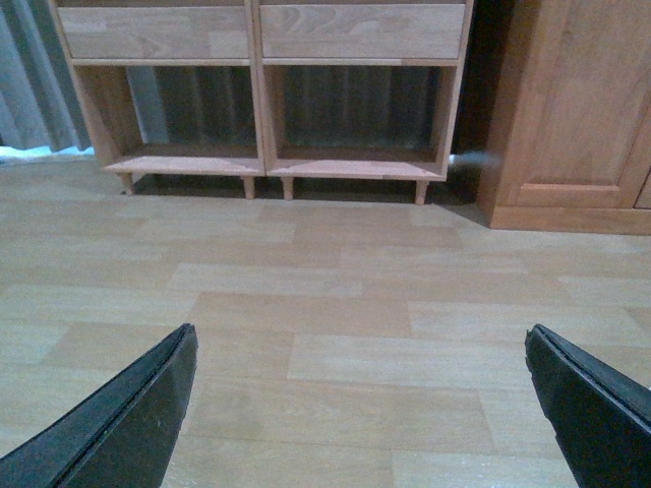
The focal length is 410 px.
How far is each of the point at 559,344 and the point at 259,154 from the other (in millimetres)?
1365

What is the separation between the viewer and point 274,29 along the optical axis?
44.43 inches

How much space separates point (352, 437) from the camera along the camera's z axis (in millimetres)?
650

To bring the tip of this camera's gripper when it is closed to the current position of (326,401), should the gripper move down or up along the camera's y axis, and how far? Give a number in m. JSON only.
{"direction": "down", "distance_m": 0.245}

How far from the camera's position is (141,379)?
0.08 m

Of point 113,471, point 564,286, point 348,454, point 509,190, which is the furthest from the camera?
point 509,190

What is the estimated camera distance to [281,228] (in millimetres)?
1219

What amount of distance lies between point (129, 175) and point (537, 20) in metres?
1.31

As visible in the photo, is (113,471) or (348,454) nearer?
(113,471)

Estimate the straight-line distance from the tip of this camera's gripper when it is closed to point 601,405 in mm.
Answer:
51

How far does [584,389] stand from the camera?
0.08m

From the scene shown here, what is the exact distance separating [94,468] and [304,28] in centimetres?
124.1

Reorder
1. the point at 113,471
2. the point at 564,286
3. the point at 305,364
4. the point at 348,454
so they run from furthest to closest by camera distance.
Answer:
1. the point at 564,286
2. the point at 305,364
3. the point at 348,454
4. the point at 113,471

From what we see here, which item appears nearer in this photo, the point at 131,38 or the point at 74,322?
the point at 74,322

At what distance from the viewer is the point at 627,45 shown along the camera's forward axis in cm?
98.3

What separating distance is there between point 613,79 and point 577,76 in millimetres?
93

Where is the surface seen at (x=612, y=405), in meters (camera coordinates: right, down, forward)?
(0.053, 0.029, 0.074)

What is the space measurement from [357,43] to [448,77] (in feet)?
0.98

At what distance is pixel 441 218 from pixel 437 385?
0.68m

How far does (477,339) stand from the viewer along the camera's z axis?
2.764 ft

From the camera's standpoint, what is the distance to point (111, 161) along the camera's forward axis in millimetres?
1432

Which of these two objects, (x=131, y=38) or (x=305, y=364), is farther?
(x=131, y=38)

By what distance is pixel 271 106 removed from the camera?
1.31m

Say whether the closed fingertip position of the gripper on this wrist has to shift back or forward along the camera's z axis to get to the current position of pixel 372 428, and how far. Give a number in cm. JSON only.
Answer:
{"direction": "forward", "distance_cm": 56.4}

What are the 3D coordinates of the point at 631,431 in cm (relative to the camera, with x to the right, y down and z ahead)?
(5.4, 3.2, 7.0)

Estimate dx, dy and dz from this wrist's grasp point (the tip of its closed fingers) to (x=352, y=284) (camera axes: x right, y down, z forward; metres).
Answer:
(0.057, 0.064, 0.892)

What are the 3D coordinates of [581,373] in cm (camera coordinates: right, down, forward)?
(5.2, 2.5, 8.1)
